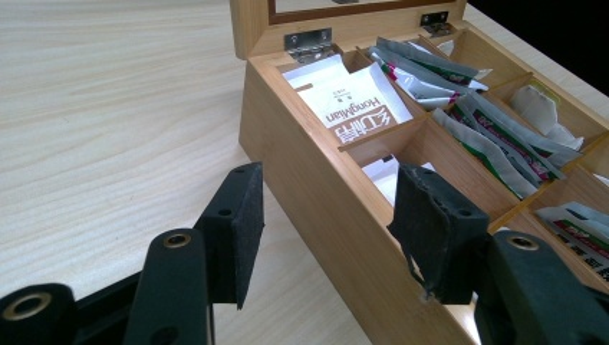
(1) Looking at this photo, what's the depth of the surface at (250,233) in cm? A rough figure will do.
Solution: About 9 centimeters.
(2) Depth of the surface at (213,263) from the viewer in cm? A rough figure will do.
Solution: 7 centimeters from the camera.
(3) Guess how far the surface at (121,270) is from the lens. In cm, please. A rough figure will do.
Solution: The camera is 17 centimeters from the surface at (121,270).
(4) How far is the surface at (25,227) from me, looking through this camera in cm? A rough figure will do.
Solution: I'd estimate 17 centimeters.
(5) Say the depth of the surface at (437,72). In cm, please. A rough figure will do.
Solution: Close to 21 centimeters.
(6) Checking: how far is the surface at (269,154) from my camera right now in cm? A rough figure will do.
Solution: 20 centimeters, roughly.
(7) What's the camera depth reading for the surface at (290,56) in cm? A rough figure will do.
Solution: 19 centimeters.
